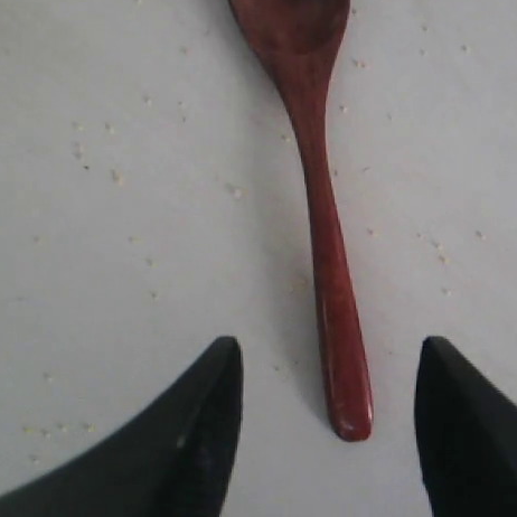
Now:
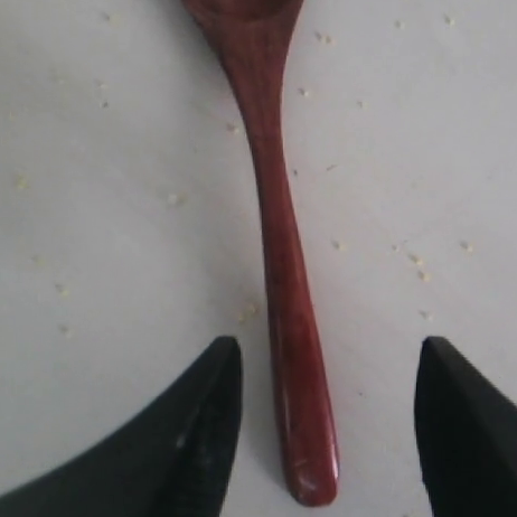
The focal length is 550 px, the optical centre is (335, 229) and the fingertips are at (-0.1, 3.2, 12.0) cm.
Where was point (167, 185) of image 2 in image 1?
[232, 182]
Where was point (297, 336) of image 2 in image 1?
[338, 304]
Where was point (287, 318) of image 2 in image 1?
[329, 290]
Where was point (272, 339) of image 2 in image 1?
[318, 306]
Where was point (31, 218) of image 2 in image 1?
[127, 207]
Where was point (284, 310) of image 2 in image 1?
[328, 283]
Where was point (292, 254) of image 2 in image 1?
[334, 239]
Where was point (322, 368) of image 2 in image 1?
[359, 330]
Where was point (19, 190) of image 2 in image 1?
[117, 185]
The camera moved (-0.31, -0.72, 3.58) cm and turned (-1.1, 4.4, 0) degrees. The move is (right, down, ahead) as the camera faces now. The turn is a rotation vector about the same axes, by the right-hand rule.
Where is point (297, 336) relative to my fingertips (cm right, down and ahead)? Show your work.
Same point in image 1: (338, 304)
Lens distortion: small
Corrected for the turn = (338, 304) rotated by (1.1, -4.4, 0) degrees = (296, 293)
Disparity in y = 293 - 336 = -43 px
Pixels from centre = 293 - 229 = 64 px
Depth = (focal length * move down - pixels from centre * move ahead) / disparity = (550 * (-0.72) - 64 * 3.58) / (-43) = (-396 - 229.12) / (-43) = -625.12 / (-43) = 14.5 cm
Right of the camera = (x - centre x) * depth / focal length = (297 - 335) * 14.5 / 550 = -1.0 cm
Down from the camera = (y - centre y) * depth / focal length = (336 - 229) * 14.5 / 550 = 2.8 cm
Offset = (right, down, depth) - fingertips = (-1.0, 2.8, 14.5) - (-0.1, 3.2, 12.0) = (-0.9, -0.4, 2.5) cm
Would the fingertips close on that exact spot? no
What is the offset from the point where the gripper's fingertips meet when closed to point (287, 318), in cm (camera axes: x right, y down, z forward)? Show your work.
Same point in image 1: (329, 290)
Lens distortion: small
Corrected for the turn = (329, 290) rotated by (1.1, -4.4, 0) degrees = (287, 280)
Disparity in y = 280 - 318 = -38 px
Pixels from centre = 280 - 229 = 51 px
Depth = (focal length * move down - pixels from centre * move ahead) / disparity = (550 * (-0.72) - 51 * 3.58) / (-38) = (-396 - 182.58) / (-38) = -578.58 / (-38) = 15.2 cm
Right of the camera = (x - centre x) * depth / focal length = (287 - 335) * 15.2 / 550 = -1.3 cm
Down from the camera = (y - centre y) * depth / focal length = (318 - 229) * 15.2 / 550 = 2.5 cm
Offset = (right, down, depth) - fingertips = (-1.3, 2.5, 15.2) - (-0.1, 3.2, 12.0) = (-1.2, -0.7, 3.2) cm
Would the fingertips close on that exact spot? no
